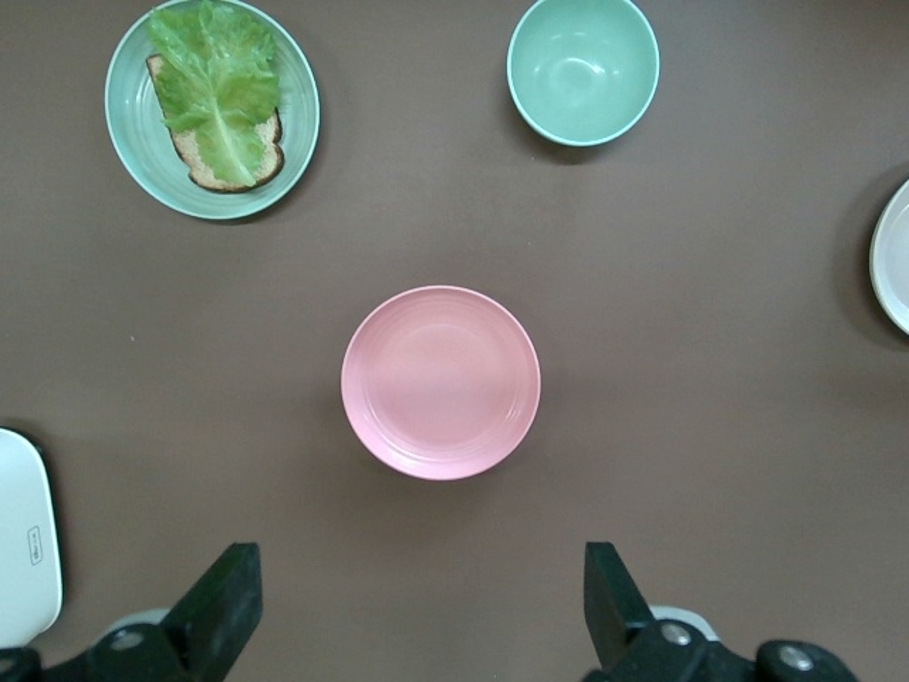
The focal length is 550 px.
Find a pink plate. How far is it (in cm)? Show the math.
Position in the image: (442, 382)
Endpoints: (341, 383), (540, 383)
Size in the image = 540 - 341 = 199 px
Actual size: about 19.8 cm
Depth = focal length * actual size / size in the image = 550 * 19.8 / 199 = 54.7 cm
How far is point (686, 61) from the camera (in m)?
0.528
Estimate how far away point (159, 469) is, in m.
0.582
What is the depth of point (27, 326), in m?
0.560
